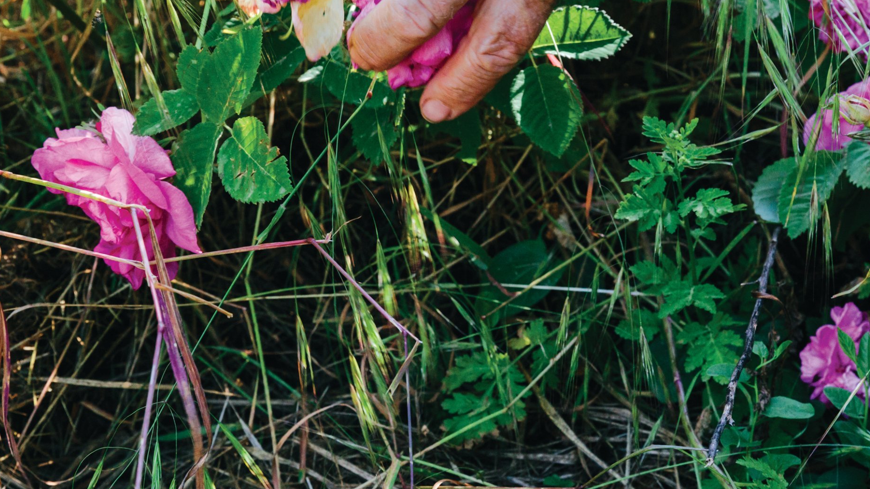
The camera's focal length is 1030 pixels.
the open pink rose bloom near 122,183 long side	9 cm
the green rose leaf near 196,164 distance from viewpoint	52 cm
